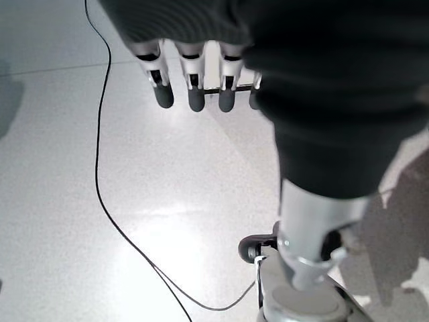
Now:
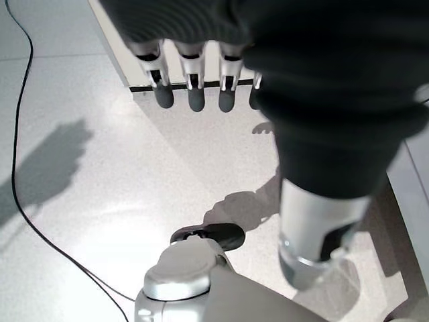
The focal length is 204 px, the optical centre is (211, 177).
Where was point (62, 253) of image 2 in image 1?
[136, 247]
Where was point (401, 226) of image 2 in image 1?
out of view
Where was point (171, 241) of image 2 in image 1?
[242, 248]
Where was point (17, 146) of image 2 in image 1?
[99, 145]
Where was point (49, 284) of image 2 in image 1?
[124, 276]
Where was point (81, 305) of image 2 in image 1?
[153, 301]
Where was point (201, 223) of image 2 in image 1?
[270, 232]
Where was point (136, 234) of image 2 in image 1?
[204, 236]
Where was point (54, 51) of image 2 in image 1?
[130, 57]
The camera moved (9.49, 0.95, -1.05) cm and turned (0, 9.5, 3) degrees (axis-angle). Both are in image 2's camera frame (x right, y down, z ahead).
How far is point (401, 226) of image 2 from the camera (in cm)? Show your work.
Match in image 1: out of view, so can't triangulate
Depth: about 54.1 cm
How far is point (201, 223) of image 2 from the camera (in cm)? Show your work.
Match in image 1: (270, 232)
Lens distortion: small
Corrected for the turn = (270, 232) rotated by (0, -9.5, -3) degrees = (237, 228)
Disparity in x = 237 - 201 = 36 px
Pixels from centre = 237 - 211 = 26 px
Depth = (focal length * move right - pixels from centre * move ahead) / disparity = (204 * 9.49 - 26 * (-1.05)) / 36 = (1935.96 - (-27.3)) / 36 = 1963.26 / 36 = 54.5 cm
